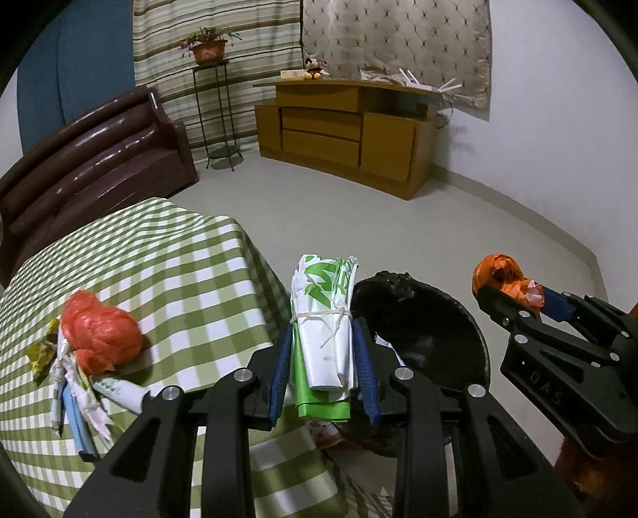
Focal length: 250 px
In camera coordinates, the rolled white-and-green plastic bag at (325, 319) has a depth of 110 mm.
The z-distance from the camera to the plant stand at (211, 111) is 1611 mm.
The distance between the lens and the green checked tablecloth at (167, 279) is 176 mm.
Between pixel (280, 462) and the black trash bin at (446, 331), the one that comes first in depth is pixel (280, 462).
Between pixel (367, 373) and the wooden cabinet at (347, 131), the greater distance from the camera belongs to the wooden cabinet at (347, 131).
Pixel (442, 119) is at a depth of 1301 mm.
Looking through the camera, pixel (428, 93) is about 1019 mm away.
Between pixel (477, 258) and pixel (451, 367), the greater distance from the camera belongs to pixel (477, 258).
